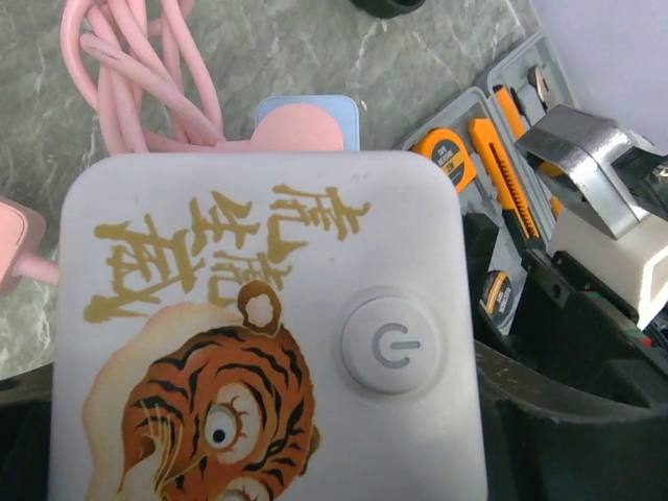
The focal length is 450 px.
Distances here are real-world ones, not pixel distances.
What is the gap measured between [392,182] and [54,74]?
268 millimetres

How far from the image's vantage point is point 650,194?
5.81 inches

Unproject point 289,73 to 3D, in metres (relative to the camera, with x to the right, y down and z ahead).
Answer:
(-0.033, -0.131, 0.332)

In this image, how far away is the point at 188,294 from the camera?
2.21 inches

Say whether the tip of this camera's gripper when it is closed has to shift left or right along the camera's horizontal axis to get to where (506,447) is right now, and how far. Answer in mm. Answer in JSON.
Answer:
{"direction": "right", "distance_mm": 36}

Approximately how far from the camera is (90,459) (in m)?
0.052

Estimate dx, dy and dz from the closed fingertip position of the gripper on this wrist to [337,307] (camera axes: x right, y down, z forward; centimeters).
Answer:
(1.0, -1.1, -9.1)

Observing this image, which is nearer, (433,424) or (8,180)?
(433,424)

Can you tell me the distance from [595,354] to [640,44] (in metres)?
0.477

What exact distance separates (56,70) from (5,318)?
0.143 meters

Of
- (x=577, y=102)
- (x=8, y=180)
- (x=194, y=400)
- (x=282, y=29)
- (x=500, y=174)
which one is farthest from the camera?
(x=577, y=102)

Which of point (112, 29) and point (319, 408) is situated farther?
point (112, 29)

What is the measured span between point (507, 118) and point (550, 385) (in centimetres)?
40.7

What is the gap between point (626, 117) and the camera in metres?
0.547

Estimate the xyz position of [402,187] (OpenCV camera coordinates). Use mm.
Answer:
(10, -9, 63)

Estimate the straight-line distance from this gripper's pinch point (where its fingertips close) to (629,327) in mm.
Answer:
107

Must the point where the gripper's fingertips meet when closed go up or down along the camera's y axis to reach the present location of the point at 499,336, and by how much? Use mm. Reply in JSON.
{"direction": "down", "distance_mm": 23}

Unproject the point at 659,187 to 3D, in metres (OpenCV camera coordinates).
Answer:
(0.104, -0.020, 0.145)

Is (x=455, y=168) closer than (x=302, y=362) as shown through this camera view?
No

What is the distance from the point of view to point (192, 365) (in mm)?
55

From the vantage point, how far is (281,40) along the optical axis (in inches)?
12.91

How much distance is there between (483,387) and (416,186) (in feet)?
0.129

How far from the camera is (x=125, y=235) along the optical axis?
5.7cm

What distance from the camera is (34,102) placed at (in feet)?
0.811

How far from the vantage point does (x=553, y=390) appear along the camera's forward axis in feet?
0.253

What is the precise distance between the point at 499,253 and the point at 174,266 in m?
0.421

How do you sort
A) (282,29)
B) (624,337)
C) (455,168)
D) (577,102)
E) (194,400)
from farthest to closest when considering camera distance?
(577,102), (455,168), (282,29), (624,337), (194,400)
